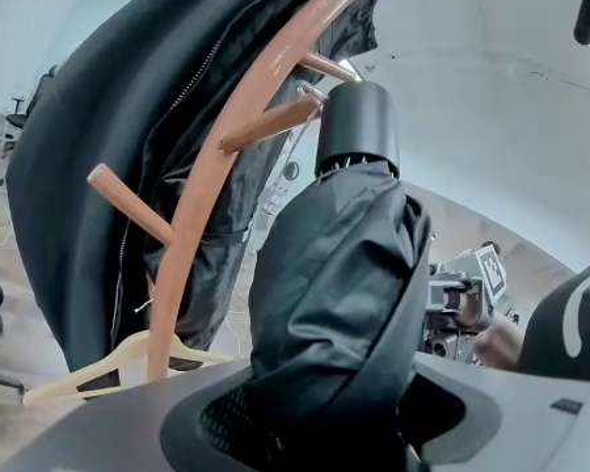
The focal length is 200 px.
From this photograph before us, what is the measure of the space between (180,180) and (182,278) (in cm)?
10.6

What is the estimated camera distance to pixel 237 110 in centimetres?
16.2

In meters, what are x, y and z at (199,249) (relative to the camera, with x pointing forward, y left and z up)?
(0.222, 0.109, -0.014)

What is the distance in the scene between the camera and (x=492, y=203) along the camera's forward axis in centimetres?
206.4

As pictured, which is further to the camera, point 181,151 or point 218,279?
point 218,279

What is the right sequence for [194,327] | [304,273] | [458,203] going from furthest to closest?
[458,203], [194,327], [304,273]

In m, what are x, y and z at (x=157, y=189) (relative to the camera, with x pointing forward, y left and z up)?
(0.198, 0.147, 0.052)

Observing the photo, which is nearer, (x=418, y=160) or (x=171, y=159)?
(x=171, y=159)

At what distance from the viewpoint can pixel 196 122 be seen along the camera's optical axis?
0.657 feet

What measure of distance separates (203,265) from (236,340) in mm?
1257

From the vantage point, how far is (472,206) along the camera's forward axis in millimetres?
2305

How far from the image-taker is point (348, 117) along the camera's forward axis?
104 mm

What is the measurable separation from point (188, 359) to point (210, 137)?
39.6 cm

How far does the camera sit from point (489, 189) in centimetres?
209.7

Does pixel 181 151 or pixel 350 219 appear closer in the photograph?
pixel 350 219

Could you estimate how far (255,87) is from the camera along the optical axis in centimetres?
15.8

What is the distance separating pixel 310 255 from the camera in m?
0.08

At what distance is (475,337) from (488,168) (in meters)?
3.51

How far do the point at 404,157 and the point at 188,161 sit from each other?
12.801 ft

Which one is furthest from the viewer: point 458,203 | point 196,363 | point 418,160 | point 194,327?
point 418,160

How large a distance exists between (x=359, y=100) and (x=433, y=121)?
12.964 feet

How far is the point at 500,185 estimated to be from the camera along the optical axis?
1.97 meters

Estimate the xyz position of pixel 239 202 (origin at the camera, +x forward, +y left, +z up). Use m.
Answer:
(0.220, 0.062, 0.037)
